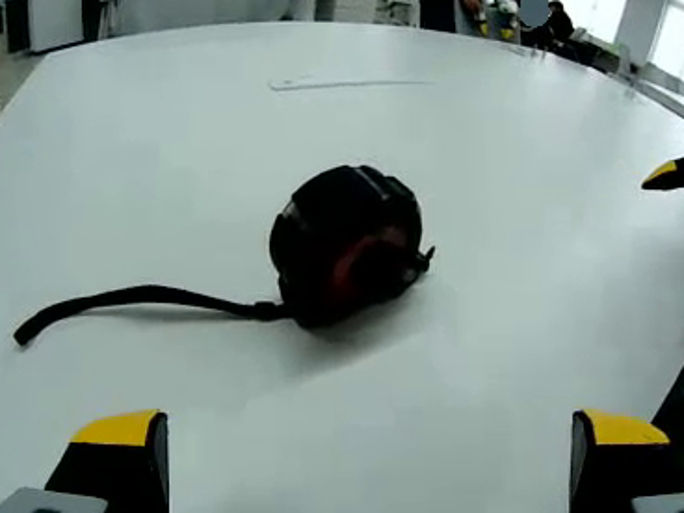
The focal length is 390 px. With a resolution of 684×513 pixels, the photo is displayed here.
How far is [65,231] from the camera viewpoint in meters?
0.271

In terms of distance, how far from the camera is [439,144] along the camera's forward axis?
454 millimetres

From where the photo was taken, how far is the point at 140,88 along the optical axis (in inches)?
20.22

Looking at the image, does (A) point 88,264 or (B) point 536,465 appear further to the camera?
(A) point 88,264

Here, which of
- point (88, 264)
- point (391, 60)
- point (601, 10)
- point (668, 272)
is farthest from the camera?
point (601, 10)

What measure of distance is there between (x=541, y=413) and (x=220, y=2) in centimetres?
124.1

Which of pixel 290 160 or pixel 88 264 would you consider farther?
pixel 290 160

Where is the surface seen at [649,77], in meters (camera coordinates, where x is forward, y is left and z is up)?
(3.599, -4.016, 2.362)

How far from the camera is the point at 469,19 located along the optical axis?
1344mm

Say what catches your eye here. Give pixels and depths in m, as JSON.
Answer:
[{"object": "tape measure", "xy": [344, 244], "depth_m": 0.190}]

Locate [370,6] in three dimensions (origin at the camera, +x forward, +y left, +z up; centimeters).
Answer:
(319.2, -21.7, 237.2)

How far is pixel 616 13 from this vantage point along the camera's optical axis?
3.710 m

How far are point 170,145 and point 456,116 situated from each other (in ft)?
1.304

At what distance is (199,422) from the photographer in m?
0.180

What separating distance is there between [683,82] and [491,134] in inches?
209.59

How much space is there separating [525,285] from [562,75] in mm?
1163

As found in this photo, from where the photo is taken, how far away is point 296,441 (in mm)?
180

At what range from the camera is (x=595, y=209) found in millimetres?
390
